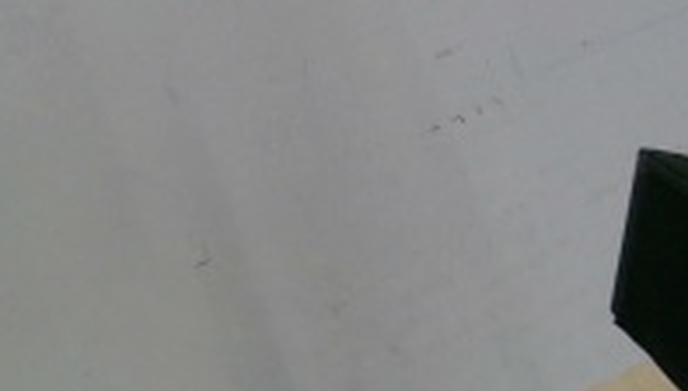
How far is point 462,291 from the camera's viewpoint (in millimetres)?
307

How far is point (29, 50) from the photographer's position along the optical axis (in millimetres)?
273

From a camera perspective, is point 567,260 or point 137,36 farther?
point 567,260

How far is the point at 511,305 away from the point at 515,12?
120mm

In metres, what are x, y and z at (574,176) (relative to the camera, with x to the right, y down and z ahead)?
(0.091, -0.008, 0.325)

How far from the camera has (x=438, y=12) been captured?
317mm

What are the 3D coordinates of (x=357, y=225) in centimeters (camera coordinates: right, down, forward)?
(0.4, 1.1, 29.9)

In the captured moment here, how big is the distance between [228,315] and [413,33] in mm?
135

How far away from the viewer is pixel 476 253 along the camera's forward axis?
0.31 meters

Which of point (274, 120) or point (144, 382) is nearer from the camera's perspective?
point (144, 382)

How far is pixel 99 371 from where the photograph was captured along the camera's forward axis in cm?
26.8

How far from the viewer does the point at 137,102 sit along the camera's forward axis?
0.28 meters

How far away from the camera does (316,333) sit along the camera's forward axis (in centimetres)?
29.0

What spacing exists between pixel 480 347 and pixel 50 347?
161 mm

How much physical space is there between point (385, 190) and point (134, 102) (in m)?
0.10

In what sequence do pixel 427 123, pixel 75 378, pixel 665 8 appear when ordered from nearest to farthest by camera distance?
pixel 75 378 → pixel 427 123 → pixel 665 8

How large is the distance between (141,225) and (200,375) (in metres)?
0.06

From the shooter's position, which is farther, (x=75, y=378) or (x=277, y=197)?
(x=277, y=197)

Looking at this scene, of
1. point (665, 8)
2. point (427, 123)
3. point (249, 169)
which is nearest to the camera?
point (249, 169)

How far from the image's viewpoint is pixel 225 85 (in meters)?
0.29

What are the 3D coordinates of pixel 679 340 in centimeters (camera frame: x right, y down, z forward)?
(3.8, 1.6, 9.5)

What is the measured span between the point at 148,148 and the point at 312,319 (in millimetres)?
89

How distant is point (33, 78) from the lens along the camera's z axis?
0.892ft
